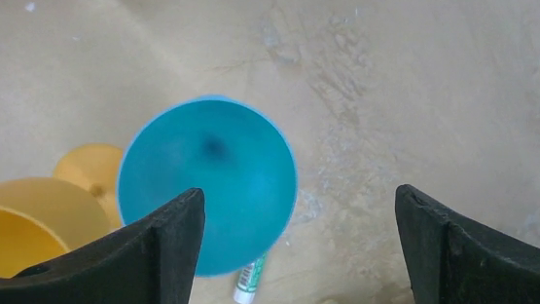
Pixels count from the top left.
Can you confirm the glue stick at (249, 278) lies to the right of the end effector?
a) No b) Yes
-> a)
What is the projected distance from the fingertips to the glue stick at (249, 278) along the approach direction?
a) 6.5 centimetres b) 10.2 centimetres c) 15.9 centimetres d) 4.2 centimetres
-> d)
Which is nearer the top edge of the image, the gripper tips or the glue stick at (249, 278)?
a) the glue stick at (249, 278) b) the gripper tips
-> b)
